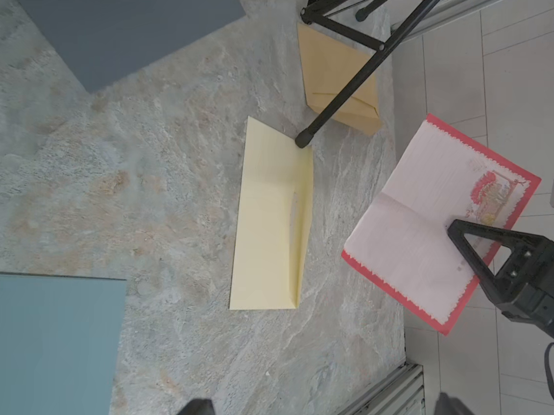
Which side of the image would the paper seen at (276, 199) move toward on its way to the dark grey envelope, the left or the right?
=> left
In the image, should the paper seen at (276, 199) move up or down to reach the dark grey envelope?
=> up
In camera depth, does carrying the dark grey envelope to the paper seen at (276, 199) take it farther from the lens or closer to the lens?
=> farther
